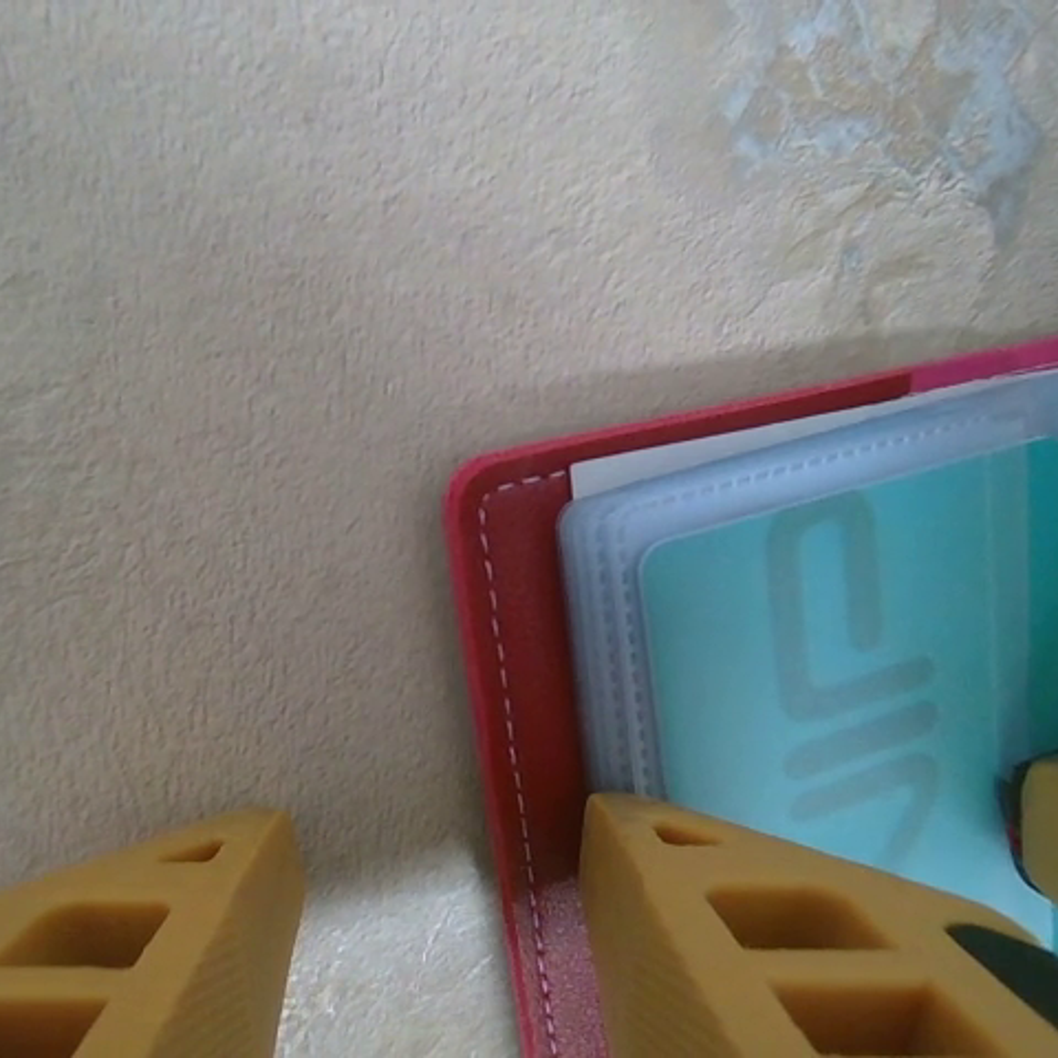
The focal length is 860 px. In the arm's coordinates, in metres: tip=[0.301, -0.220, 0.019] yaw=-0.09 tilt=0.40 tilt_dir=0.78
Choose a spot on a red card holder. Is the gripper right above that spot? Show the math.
Red card holder: pixel (508, 497)
Where the gripper would land: (421, 819)
Error right in the image: about 0.008 m
Error up in the image: about 0.038 m
Image right, in the arm's axes = (cos(yaw), sin(yaw)) = (cos(-0.09), sin(-0.09)) = (0.996, -0.090)
Image up, in the arm's axes = (-sin(yaw), cos(yaw)) = (0.090, 0.996)
Move = error right * image right + error up * image up = 0.008 * (0.996, -0.090) + 0.038 * (0.090, 0.996) = (0.011, 0.037) m
New position = tip + move = (0.301, -0.220) + (0.011, 0.037) = (0.312, -0.183) m
Distance to move = sqrt(0.011^2 + 0.037^2) = 0.039 m
Lined up (within 0.02 m)? 0.039 >= 0.02, so no
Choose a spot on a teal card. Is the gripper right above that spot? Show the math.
Teal card: pixel (860, 649)
Where the gripper would land: (421, 819)
Error right in the image: about 0.044 m
Error up in the image: about 0.021 m
Image right, in the arm's axes = (cos(yaw), sin(yaw)) = (cos(-0.09), sin(-0.09)) = (0.996, -0.090)
Image up, in the arm's axes = (-sin(yaw), cos(yaw)) = (0.090, 0.996)
Move = error right * image right + error up * image up = 0.044 * (0.996, -0.090) + 0.021 * (0.090, 0.996) = (0.046, 0.017) m
New position = tip + move = (0.301, -0.220) + (0.046, 0.017) = (0.347, -0.203) m
Distance to move = sqrt(0.046^2 + 0.017^2) = 0.049 m
Lined up (within 0.02 m)? 0.049 >= 0.02, so no
